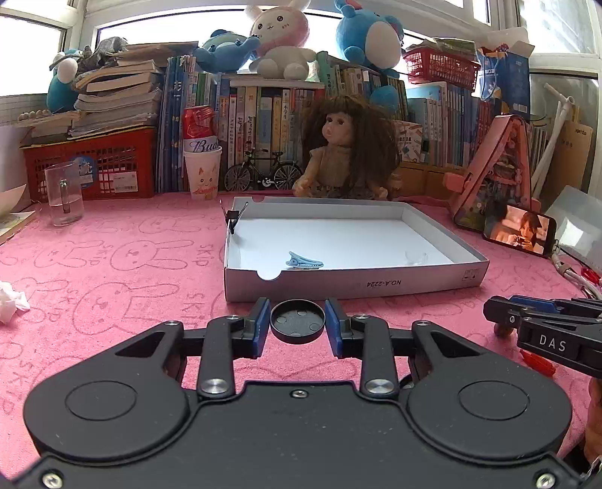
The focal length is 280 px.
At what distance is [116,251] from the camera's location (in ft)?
1.004

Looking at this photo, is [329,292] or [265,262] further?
[265,262]

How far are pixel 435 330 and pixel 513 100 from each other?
34.80 inches

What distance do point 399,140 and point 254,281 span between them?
0.532 m

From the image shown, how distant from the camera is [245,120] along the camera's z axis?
1.860ft

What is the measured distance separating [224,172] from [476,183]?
52.1cm

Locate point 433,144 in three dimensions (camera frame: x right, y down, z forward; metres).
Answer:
(0.338, -0.235, 0.624)

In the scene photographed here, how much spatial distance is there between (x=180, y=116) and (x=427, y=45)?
2.148 feet

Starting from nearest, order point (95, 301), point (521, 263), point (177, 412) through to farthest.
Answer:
point (177, 412) → point (95, 301) → point (521, 263)

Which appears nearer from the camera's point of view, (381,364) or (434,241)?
(381,364)

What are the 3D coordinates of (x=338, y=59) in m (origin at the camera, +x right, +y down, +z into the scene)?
(0.092, -0.423, 0.571)

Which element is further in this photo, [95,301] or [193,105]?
[193,105]

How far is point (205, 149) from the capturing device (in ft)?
1.578

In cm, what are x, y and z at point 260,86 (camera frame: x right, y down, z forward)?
(-8.4, -32.7, 54.4)

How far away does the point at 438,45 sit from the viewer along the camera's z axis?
20.30 inches

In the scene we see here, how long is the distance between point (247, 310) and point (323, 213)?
0.865 feet

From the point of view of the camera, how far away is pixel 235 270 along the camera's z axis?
228 mm

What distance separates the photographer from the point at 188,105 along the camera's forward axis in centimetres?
50.4

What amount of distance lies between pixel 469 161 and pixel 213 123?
2.253 feet

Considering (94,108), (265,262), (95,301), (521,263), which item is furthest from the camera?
(94,108)

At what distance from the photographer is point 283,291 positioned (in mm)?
244

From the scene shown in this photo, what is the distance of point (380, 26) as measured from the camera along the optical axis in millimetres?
527

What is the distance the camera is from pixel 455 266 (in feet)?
0.890
